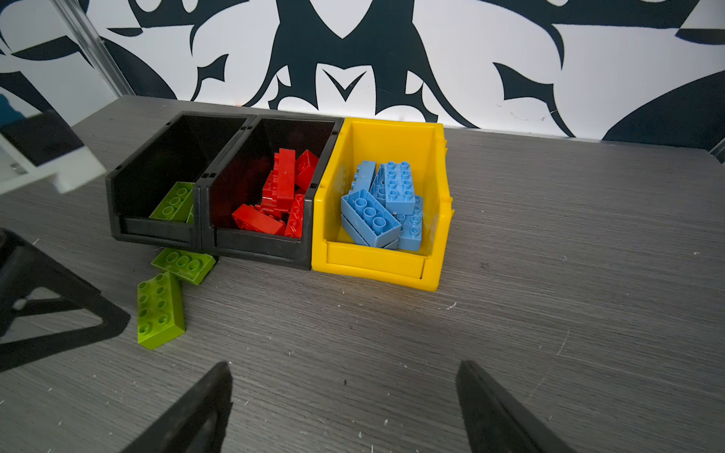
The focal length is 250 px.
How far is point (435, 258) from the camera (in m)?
0.223
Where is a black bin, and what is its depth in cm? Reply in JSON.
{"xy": [230, 189], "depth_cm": 28.6}
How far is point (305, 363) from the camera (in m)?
0.225
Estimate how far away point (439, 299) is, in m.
0.252
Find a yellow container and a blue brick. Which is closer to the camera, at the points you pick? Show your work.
Yellow container: at (376, 140), depth ≈ 32.1 cm
Blue brick: at (366, 214), depth ≈ 25.9 cm
Depths: 25.9 < 32.1
Closer: blue brick
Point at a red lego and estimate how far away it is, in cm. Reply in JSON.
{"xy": [250, 219], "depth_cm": 28.5}
